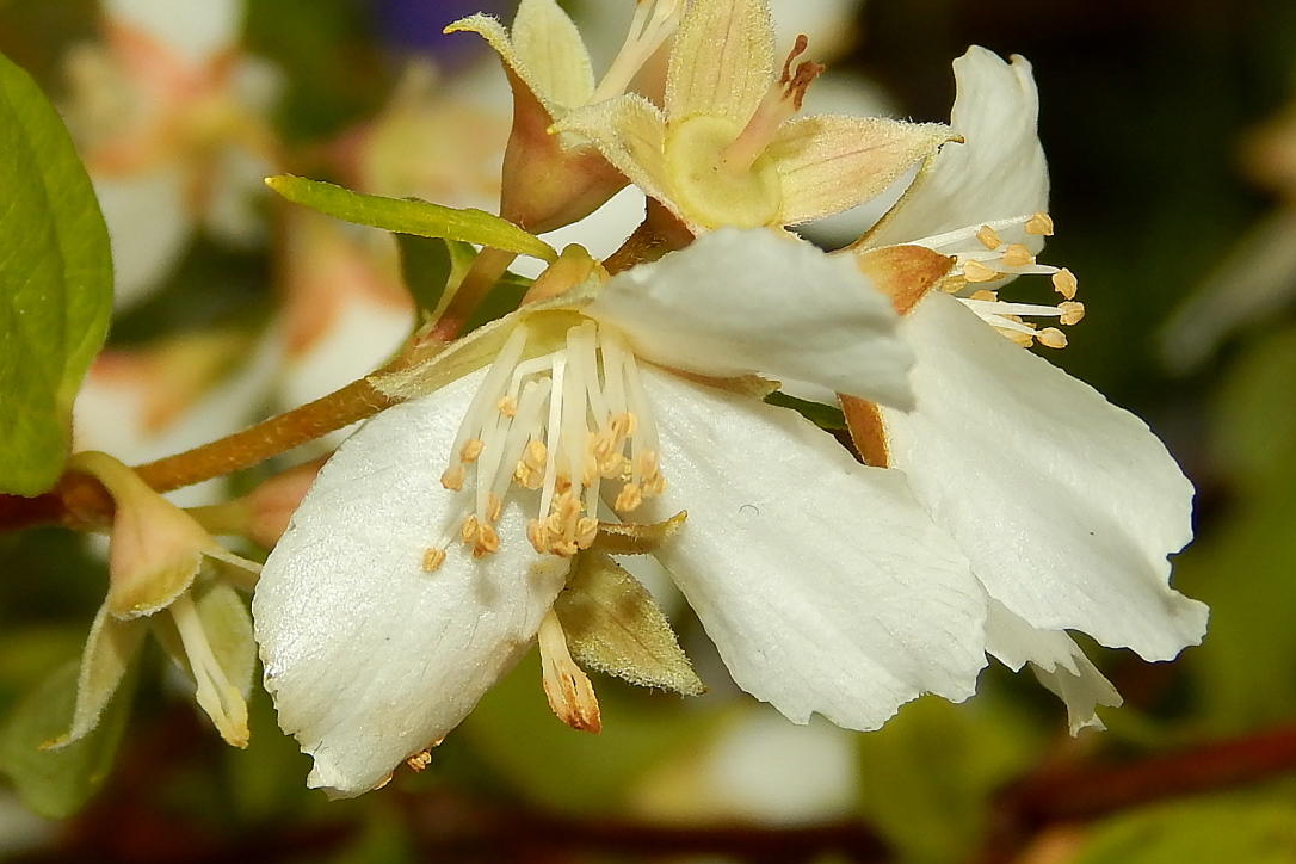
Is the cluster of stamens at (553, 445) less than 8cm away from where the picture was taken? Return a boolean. false
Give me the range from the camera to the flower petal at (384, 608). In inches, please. roughly 4.1in
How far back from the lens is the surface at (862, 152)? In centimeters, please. roughly 10.2cm
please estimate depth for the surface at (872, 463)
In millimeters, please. roughly 105mm
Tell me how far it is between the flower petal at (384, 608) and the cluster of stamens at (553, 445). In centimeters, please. roughly 0.8cm
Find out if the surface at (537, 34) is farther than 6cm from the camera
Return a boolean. true
